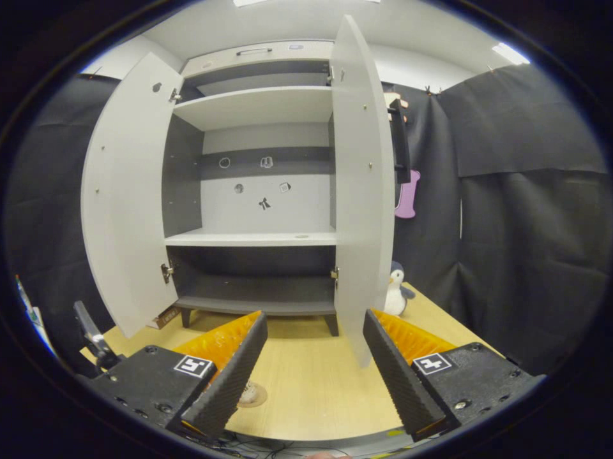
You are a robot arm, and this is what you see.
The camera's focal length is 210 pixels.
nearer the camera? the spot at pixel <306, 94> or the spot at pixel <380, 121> spot at pixel <380, 121>
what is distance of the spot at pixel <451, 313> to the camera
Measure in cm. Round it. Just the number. 97
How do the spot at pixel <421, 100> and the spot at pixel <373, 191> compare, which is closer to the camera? spot at pixel <373, 191>
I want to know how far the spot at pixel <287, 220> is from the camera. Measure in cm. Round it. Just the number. 72
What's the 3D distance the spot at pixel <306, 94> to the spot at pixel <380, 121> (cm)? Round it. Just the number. 35
